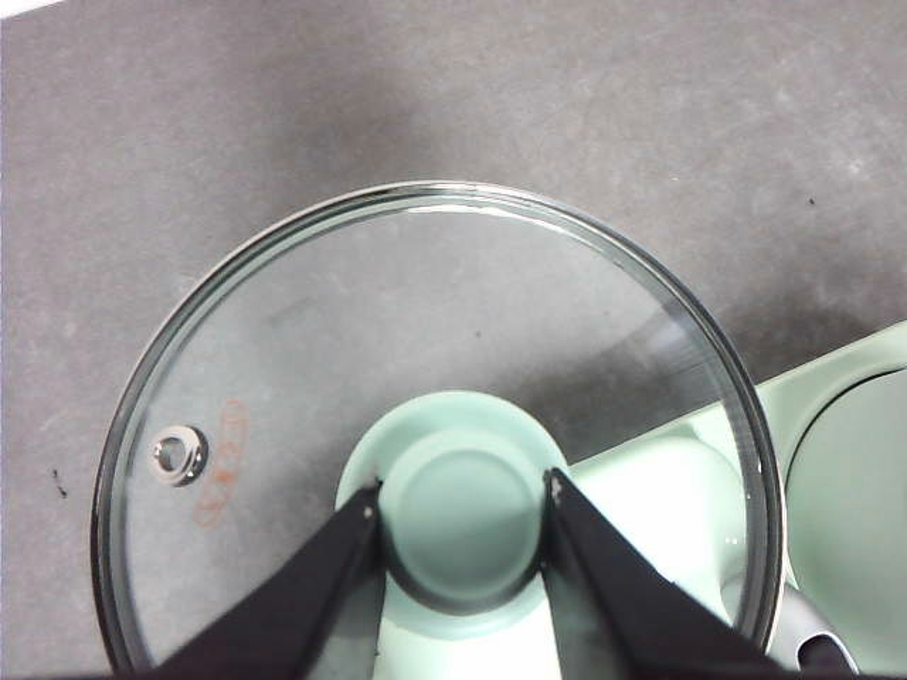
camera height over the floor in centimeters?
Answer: 35.5
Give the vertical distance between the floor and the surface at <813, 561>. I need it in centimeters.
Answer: 7.2
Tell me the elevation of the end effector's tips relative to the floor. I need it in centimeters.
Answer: 22.9
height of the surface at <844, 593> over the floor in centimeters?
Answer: 8.8
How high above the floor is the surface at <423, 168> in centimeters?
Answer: 0.0
